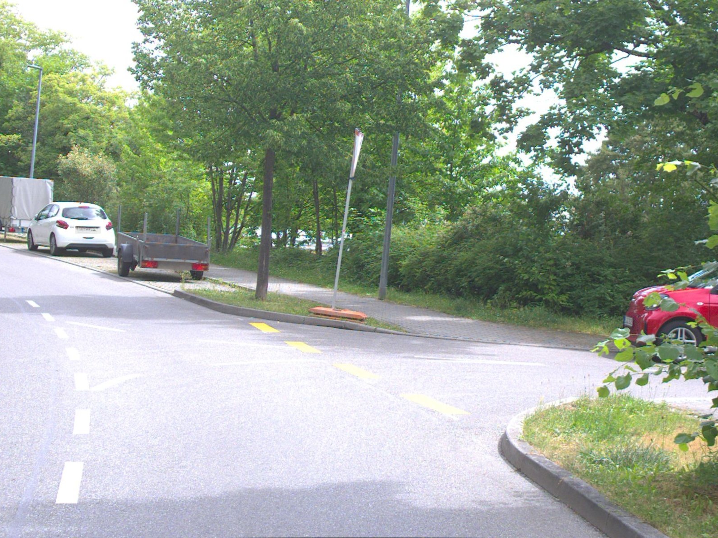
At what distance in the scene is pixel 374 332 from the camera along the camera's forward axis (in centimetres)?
2265

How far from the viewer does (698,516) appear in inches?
322

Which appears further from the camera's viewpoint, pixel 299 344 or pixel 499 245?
pixel 499 245

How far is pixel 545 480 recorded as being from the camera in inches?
369

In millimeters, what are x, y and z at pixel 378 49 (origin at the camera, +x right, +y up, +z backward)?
(334, 3616, -25446)

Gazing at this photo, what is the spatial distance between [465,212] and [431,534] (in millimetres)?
27753

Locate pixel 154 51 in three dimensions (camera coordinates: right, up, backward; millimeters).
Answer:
(-3708, 3919, -27793)

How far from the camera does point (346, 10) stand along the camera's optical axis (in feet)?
81.8

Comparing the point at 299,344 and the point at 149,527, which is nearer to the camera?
the point at 149,527

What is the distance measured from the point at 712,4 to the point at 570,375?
8.36 metres

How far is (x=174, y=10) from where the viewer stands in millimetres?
27688

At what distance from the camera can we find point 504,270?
26761mm

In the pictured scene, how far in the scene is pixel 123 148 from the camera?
61.3 m

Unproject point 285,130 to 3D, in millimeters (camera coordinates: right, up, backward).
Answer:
(-1195, 2247, -25051)

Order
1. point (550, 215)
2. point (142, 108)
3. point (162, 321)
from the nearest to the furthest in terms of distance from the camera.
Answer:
point (162, 321)
point (550, 215)
point (142, 108)

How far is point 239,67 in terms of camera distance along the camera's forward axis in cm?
2550

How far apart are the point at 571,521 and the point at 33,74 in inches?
2220

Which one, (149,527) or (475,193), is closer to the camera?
(149,527)

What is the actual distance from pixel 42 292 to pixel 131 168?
27.2 m

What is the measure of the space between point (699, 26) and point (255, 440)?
1638 centimetres

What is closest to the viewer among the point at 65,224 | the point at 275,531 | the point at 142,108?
the point at 275,531

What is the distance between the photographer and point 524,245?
26549mm

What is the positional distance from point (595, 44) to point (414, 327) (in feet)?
21.3
